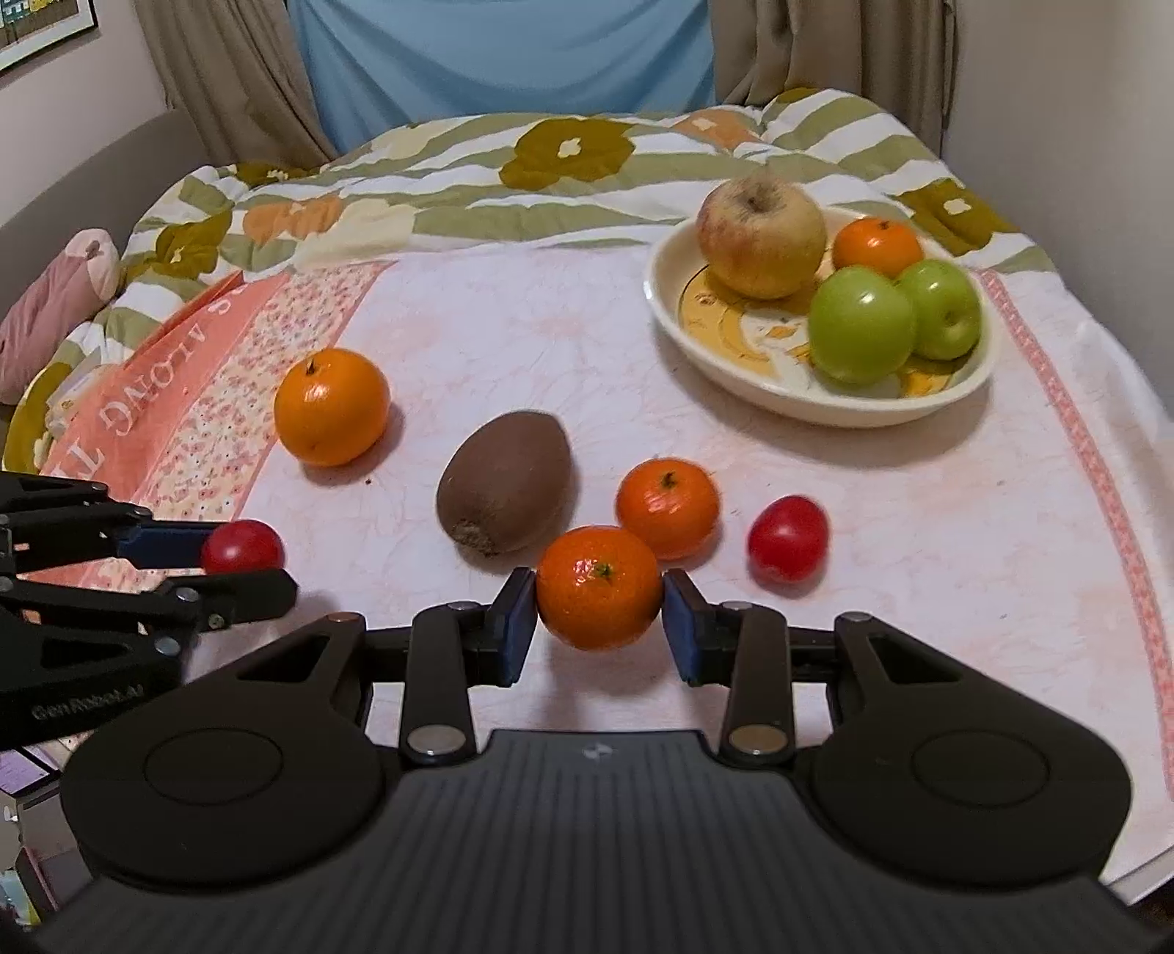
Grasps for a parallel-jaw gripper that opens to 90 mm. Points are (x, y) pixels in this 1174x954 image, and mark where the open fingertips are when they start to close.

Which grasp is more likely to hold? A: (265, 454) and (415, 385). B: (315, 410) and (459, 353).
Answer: A

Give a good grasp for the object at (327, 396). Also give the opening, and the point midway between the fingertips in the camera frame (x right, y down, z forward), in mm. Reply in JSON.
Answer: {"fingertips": [[269, 443], [409, 384]], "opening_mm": 82, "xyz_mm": [-130, -18, 255]}

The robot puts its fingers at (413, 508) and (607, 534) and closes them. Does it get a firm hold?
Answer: Yes

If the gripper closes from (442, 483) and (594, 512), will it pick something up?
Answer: Yes

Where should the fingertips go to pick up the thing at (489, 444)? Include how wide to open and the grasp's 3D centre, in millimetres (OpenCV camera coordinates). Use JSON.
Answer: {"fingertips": [[431, 524], [594, 471]], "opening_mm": 72, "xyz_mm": [-34, 20, 223]}

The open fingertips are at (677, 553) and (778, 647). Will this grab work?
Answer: No

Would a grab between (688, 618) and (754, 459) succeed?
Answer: No

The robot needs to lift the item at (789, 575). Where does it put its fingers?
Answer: [[722, 527], [847, 571]]

